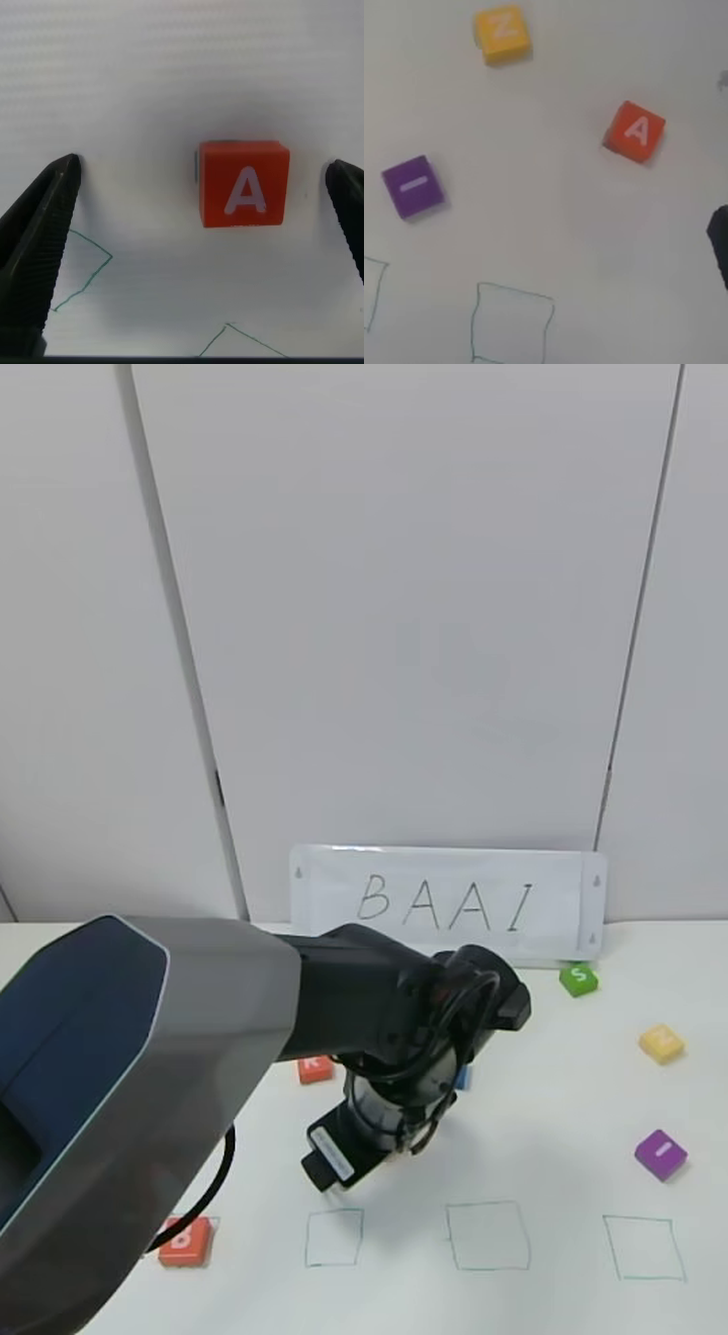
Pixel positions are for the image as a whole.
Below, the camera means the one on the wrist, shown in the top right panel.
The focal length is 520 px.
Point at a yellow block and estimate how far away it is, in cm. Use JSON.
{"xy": [501, 32], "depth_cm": 33.7}
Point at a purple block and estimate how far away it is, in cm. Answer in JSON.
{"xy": [410, 187], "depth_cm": 32.0}
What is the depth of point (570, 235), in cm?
34.0
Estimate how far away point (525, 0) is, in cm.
35.7
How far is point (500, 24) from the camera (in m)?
0.34
